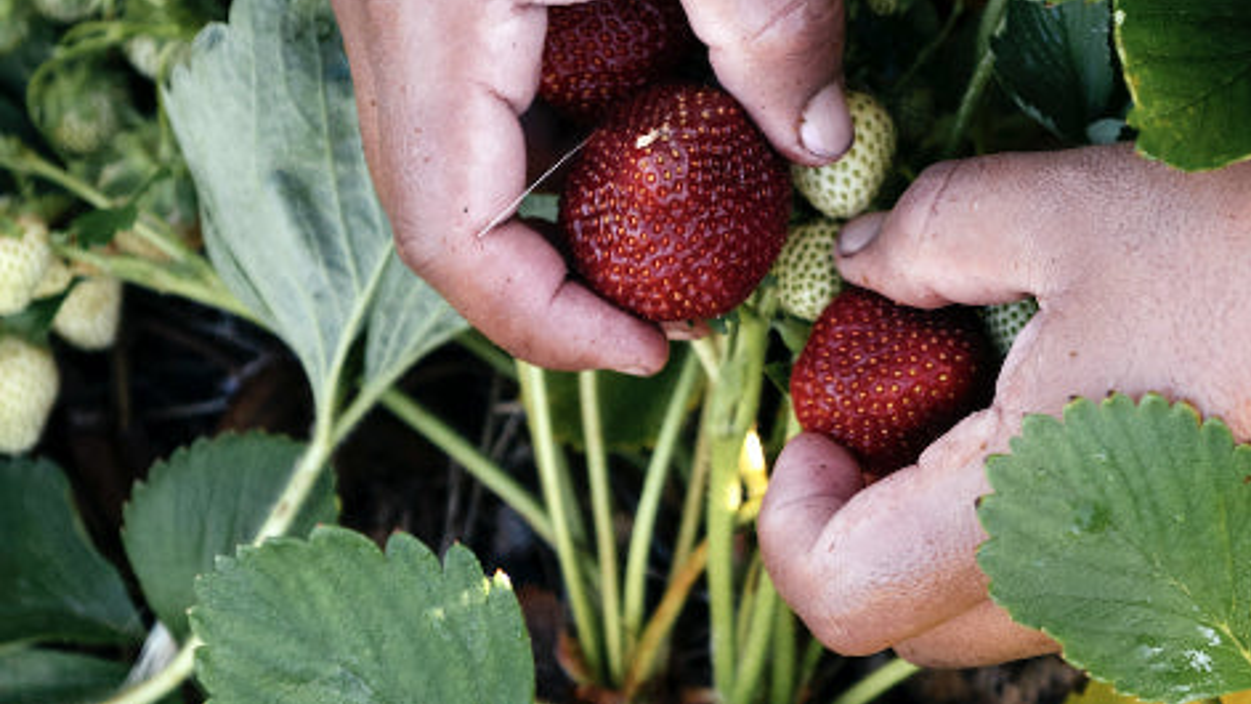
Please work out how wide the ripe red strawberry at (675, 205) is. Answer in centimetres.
4.6
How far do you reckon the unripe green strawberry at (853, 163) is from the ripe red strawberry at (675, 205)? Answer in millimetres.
50
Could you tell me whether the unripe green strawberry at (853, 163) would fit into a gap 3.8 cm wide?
Yes.
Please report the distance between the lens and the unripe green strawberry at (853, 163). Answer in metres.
0.561
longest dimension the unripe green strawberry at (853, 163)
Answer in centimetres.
2.7
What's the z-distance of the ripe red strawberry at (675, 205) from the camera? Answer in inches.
20.8
